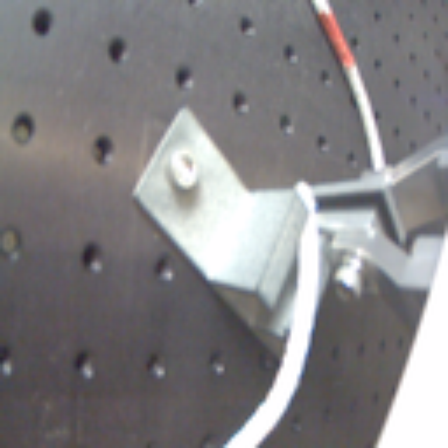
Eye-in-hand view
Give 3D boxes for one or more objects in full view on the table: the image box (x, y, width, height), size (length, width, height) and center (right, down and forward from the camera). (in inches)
1. silver metal bracket: [133, 108, 175, 246], [2.9, 1.1, 1.1], [0.4, 0.2, 4.7] in

